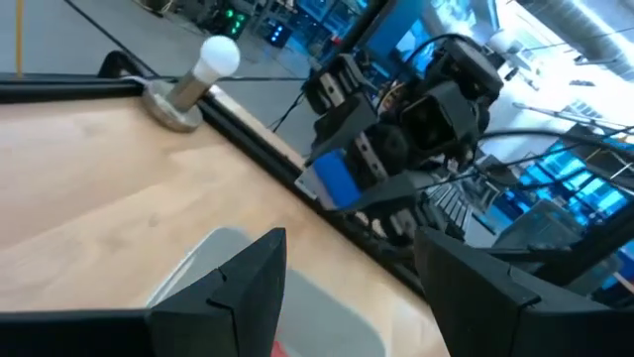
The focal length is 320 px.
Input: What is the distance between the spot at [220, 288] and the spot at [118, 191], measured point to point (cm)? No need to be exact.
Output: Somewhere around 34 cm.
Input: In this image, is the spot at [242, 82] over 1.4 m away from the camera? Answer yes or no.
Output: yes
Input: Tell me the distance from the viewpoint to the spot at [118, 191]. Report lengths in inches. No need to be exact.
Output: The spot at [118, 191] sits about 14 in away.
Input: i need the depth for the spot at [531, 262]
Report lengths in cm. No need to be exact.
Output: Looks like 53 cm.
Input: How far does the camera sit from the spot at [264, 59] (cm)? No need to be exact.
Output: It's about 504 cm away.
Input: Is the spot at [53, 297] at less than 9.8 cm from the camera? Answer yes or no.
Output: no
